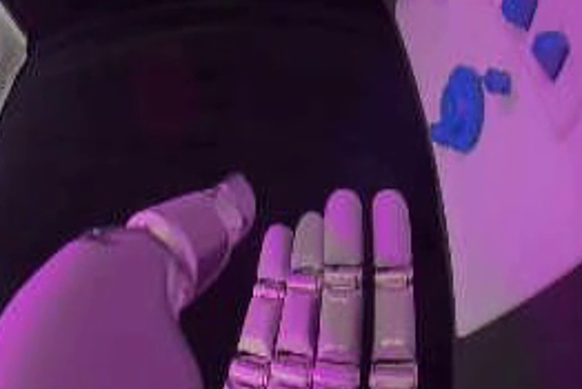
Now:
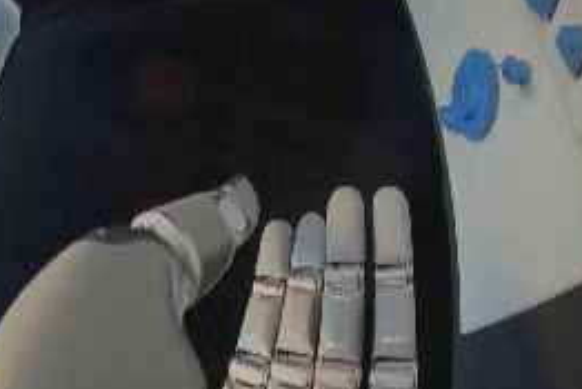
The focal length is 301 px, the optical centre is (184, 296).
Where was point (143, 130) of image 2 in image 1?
[145, 155]
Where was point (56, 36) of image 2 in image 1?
[60, 64]
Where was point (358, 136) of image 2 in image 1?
[354, 157]
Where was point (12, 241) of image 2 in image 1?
[14, 263]
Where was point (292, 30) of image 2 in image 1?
[288, 56]
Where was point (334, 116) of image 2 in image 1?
[330, 138]
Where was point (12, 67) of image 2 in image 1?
[16, 94]
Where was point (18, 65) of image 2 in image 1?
[23, 92]
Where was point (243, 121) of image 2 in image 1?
[242, 145]
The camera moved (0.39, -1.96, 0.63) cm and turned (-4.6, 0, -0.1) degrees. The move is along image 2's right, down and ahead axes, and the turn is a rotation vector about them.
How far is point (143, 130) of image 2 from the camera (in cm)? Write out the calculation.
Same point in image 1: (145, 155)
Lens distortion: too large to triangulate
Depth by eye: about 87.0 cm
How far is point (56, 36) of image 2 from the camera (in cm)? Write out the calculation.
Same point in image 1: (60, 64)
Lens distortion: too large to triangulate
Depth by eye: about 118.3 cm
